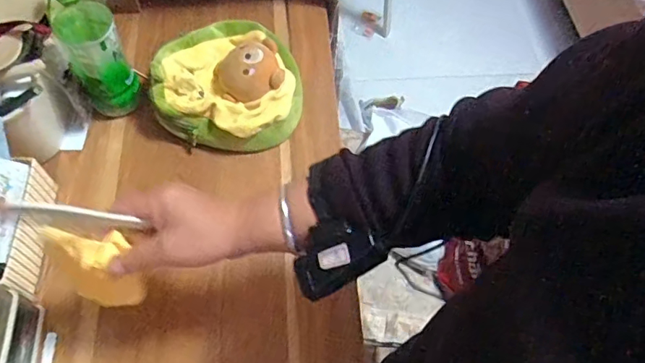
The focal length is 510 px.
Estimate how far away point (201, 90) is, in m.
0.637
